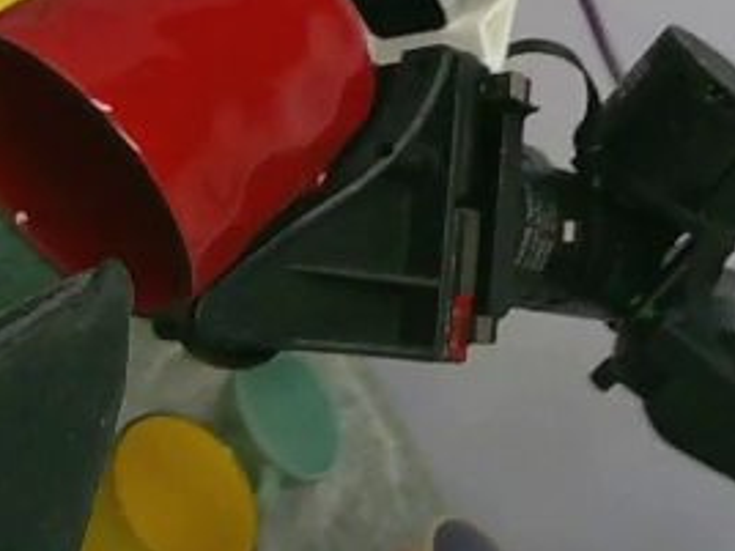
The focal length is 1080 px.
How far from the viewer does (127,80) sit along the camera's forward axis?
9.98 inches

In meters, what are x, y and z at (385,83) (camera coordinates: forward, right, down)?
(0.347, 0.006, -0.063)

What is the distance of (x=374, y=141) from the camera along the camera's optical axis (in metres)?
0.330

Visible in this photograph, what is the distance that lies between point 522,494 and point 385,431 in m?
0.121

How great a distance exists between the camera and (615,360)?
1.322 ft

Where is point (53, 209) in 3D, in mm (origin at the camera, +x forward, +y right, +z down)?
(308, -87, -19)

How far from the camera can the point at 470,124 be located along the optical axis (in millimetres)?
344

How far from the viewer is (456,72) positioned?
339 mm

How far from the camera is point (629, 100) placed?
0.383m

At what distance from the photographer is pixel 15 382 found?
120 millimetres

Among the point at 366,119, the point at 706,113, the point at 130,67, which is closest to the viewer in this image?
the point at 130,67

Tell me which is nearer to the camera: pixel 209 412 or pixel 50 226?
pixel 50 226

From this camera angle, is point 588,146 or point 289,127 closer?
point 289,127

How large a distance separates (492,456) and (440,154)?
570 mm

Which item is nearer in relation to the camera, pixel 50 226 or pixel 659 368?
pixel 50 226

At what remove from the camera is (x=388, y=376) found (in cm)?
91.0

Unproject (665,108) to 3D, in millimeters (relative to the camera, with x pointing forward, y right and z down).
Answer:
(373, 107, -60)

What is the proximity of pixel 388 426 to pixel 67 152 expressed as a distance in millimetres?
581

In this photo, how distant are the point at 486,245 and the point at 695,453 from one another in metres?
0.128

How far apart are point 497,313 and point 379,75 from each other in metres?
0.087

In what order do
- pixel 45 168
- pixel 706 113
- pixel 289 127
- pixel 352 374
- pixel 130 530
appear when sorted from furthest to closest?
pixel 352 374
pixel 130 530
pixel 706 113
pixel 45 168
pixel 289 127

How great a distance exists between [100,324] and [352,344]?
0.609 ft

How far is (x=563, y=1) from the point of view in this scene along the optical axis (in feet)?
2.714
